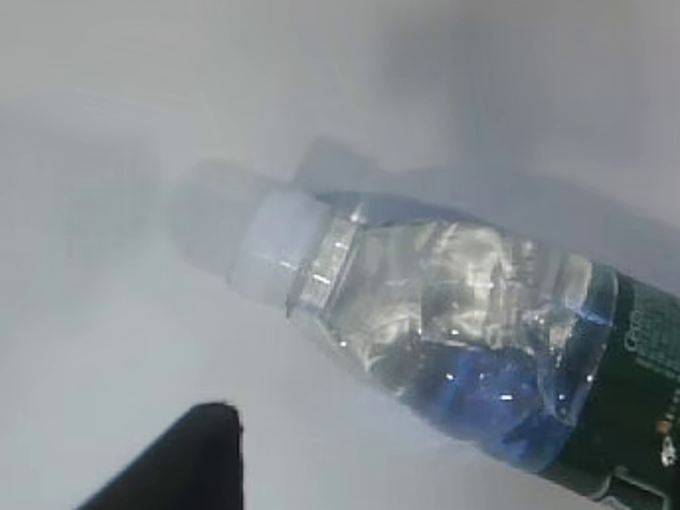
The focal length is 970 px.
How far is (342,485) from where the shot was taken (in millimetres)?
293

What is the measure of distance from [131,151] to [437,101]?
0.09 metres

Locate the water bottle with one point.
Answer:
(564, 378)

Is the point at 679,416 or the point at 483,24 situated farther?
the point at 483,24

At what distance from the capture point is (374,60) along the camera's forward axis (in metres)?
0.30

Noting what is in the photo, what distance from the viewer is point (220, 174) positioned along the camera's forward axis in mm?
298

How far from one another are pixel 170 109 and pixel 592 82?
0.428ft

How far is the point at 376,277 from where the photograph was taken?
255 mm

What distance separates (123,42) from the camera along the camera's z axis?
30.0cm

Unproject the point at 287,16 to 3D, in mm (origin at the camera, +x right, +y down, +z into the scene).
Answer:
(-16, -73, 300)

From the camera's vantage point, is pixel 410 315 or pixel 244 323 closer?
pixel 410 315

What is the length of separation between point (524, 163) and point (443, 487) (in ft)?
0.33

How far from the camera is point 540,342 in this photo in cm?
24.3

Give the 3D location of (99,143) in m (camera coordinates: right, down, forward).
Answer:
(-0.071, -0.033, 0.298)

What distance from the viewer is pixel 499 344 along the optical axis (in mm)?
245

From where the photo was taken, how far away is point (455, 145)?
0.30 meters

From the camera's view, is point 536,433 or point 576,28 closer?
point 536,433

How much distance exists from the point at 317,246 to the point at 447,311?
0.125 ft
